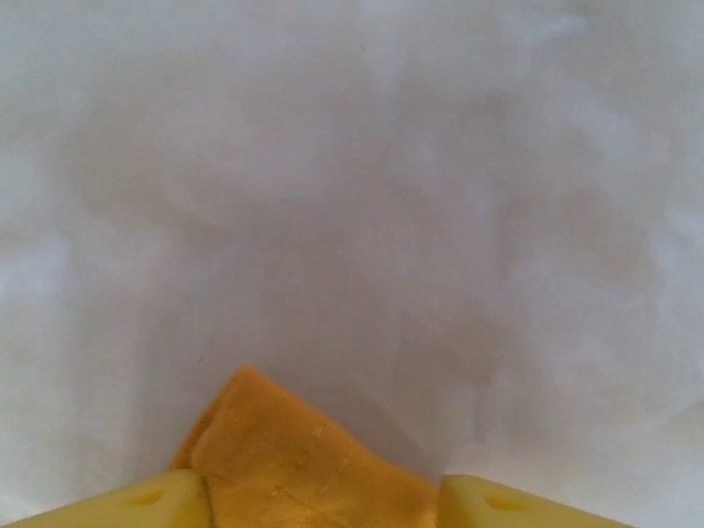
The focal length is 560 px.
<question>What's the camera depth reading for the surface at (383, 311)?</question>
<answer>about 10 centimeters</answer>
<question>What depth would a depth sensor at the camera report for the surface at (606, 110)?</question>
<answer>about 10 centimeters</answer>
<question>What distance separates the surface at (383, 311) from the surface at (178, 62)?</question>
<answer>about 6 centimeters</answer>
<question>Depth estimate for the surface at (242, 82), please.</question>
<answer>about 9 centimeters</answer>
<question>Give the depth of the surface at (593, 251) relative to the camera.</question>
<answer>about 10 centimeters</answer>
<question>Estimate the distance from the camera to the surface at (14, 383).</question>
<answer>about 9 centimeters</answer>
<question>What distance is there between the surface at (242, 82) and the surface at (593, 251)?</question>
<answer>about 7 centimeters</answer>
